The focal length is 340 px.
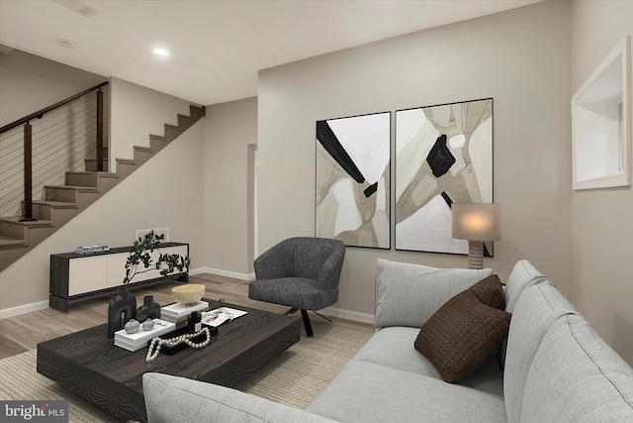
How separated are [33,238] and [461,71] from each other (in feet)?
15.6

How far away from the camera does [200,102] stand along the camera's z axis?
5504 millimetres

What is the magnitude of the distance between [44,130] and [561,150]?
230 inches

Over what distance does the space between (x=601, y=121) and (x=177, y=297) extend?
3117 millimetres

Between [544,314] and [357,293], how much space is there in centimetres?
252

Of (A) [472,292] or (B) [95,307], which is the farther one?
(B) [95,307]

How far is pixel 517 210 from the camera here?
278 cm

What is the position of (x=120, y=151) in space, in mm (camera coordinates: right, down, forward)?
(-2666, -819, 4570)

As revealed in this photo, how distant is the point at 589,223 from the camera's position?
2188mm

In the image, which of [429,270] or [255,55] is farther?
[255,55]

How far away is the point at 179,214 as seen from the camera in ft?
17.5

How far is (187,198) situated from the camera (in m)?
5.46

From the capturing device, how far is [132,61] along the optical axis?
3.92 meters

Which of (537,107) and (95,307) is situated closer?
(537,107)

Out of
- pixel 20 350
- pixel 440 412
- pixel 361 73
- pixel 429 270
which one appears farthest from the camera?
pixel 361 73

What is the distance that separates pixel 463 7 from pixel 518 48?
57 centimetres

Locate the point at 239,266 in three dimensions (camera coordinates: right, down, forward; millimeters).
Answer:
(-1217, 879, 5344)

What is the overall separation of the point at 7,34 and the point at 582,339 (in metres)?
4.80

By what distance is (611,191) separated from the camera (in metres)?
1.83

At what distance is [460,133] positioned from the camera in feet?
9.77

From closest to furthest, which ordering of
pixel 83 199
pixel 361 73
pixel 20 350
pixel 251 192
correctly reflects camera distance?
pixel 20 350, pixel 361 73, pixel 83 199, pixel 251 192

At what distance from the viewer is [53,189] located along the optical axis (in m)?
4.34

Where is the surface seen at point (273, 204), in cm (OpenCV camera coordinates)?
(-51, -8, 402)
